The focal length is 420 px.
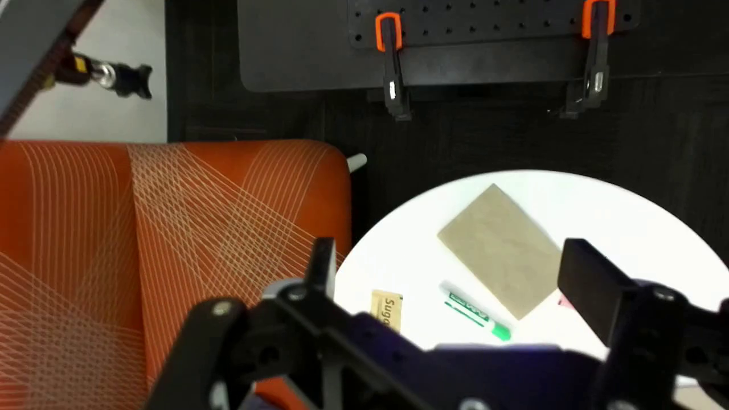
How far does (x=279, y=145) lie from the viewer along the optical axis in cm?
94.2

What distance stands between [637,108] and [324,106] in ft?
2.996

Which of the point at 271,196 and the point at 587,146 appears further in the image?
the point at 587,146

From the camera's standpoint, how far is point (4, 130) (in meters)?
0.309

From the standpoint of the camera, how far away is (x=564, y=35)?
0.444 metres

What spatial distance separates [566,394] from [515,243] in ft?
1.693

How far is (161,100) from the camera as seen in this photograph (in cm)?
137.9

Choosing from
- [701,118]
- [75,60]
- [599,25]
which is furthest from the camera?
[701,118]

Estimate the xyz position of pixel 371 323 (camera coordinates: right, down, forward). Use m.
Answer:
(0.001, 0.027, 0.095)

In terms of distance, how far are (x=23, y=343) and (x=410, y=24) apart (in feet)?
2.902

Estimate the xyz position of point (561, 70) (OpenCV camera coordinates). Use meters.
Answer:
(0.209, -0.146, 0.451)

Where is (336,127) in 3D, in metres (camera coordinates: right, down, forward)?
(-0.101, -0.252, 1.335)

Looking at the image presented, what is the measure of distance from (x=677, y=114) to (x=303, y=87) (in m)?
1.152

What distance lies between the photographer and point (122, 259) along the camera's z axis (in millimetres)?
923

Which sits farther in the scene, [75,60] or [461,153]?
[461,153]

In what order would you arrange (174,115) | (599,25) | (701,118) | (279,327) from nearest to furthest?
(279,327), (599,25), (701,118), (174,115)

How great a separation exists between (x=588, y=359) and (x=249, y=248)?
0.854 metres

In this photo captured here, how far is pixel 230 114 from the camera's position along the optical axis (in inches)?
55.18

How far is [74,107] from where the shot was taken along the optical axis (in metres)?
1.070

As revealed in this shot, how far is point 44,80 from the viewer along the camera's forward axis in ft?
0.988

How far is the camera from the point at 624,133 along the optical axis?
119.9 cm

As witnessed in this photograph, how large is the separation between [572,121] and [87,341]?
133.5 cm

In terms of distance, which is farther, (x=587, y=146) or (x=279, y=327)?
(x=587, y=146)
